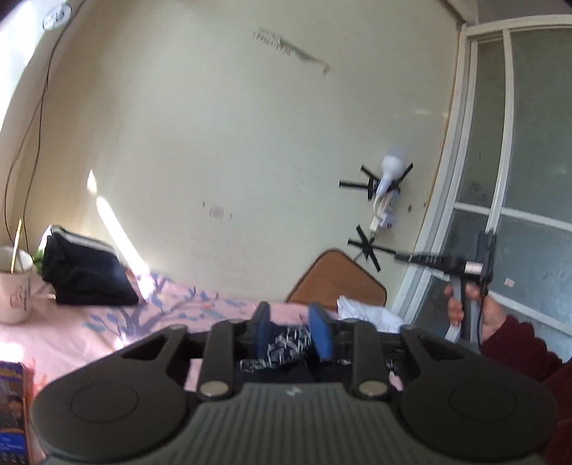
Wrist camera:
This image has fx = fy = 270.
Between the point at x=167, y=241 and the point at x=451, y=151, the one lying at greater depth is the point at x=451, y=151.
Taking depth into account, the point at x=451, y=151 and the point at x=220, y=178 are 36.3 inches apart.
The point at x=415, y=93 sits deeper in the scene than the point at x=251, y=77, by 9.0 inches.
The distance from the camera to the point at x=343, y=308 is 30.6 inches.
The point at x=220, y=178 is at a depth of 25.8 inches.
